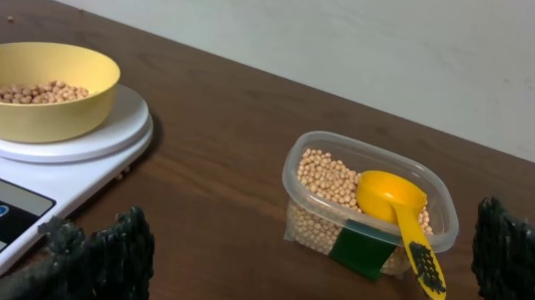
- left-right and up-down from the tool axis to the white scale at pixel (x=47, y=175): 21.4 cm to the left, then 7.6 cm down
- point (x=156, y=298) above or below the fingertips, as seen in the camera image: below
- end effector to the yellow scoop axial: 16.7 cm
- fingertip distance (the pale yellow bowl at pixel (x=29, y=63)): 35.6 cm
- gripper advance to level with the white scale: 14.9 cm
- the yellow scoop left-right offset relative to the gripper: 7.5 cm to the right
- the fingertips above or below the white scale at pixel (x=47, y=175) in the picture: below
